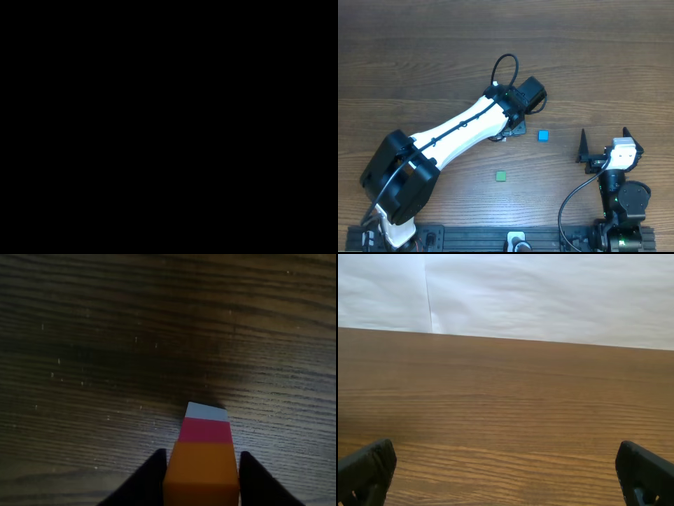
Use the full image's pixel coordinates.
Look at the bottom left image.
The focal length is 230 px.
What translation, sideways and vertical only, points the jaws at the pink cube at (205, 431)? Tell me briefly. 0.1 centimetres right and 0.5 centimetres up, then it's aligned.
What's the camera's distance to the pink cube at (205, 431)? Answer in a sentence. I'd estimate 10.9 centimetres.
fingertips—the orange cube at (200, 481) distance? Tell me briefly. 2.1 centimetres, roughly.
